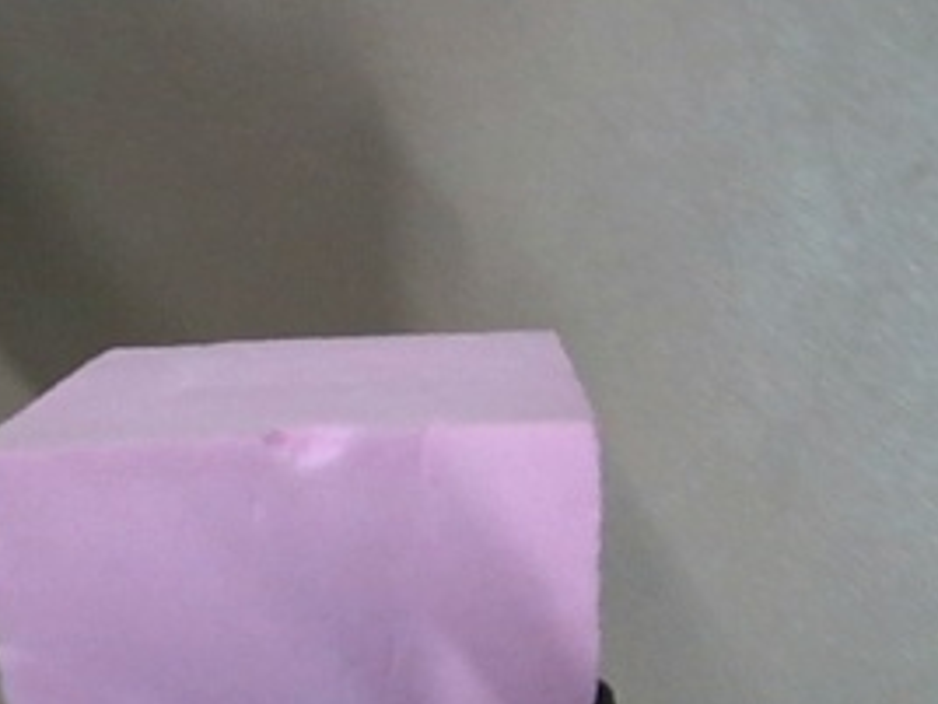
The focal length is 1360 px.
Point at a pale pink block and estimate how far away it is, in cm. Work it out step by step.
Pixel: (292, 572)
Opposite edges: (5, 695), (595, 664)
Size in the image = √((595 - 5)² + (695 - 664)²) = 591 px
Actual size ≈ 5.9 cm
Depth = focal length · actual size / size in the image = 1360 · 5.9 / 591 = 13.6 cm
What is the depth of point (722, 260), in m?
0.24
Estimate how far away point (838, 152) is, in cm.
23.6
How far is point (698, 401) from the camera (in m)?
0.25
